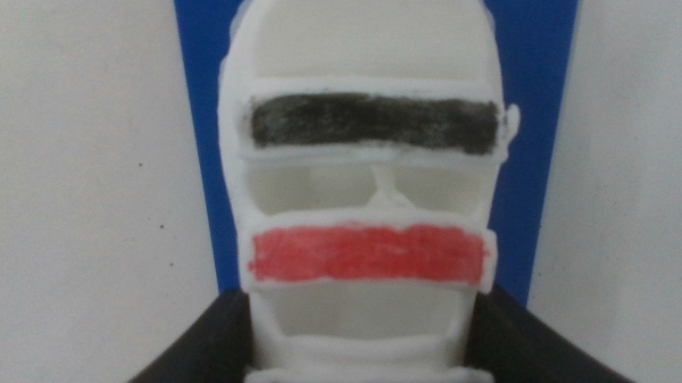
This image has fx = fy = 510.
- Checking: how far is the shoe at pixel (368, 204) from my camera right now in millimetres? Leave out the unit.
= 88
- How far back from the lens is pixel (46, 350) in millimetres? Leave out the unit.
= 172
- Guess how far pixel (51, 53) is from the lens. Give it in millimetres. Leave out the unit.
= 131
